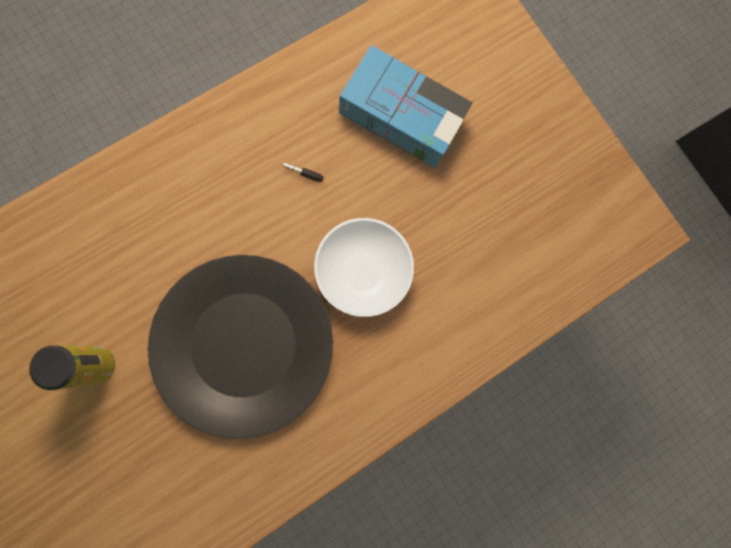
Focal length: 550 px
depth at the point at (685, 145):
181 centimeters
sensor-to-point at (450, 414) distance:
167 centimeters
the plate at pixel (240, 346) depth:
80 centimeters
